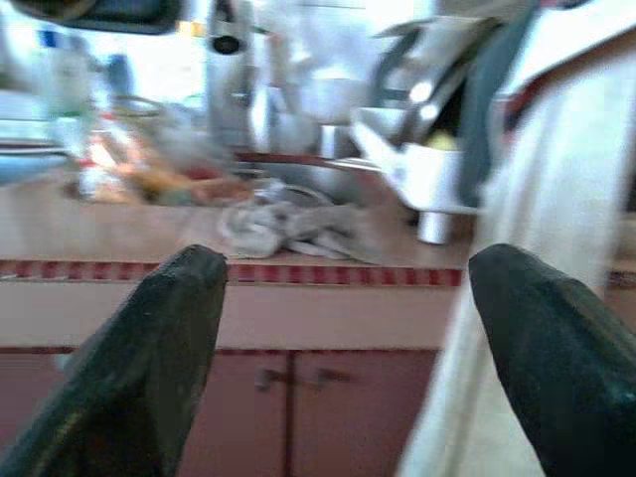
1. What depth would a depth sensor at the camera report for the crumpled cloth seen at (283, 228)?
14.1 in
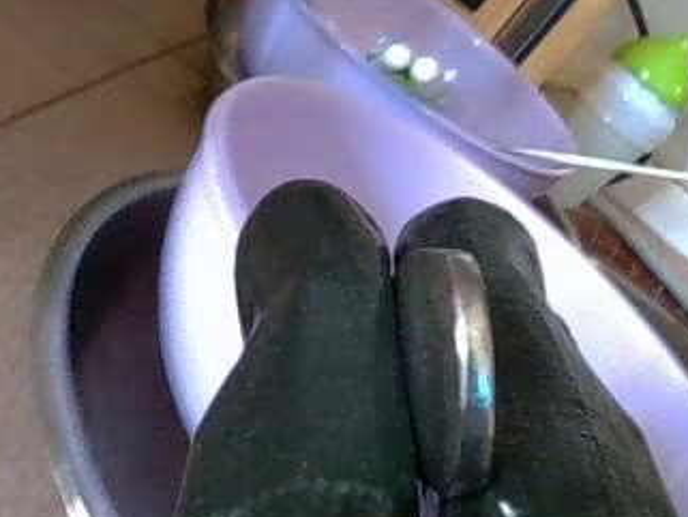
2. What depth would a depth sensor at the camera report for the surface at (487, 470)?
2.5 in
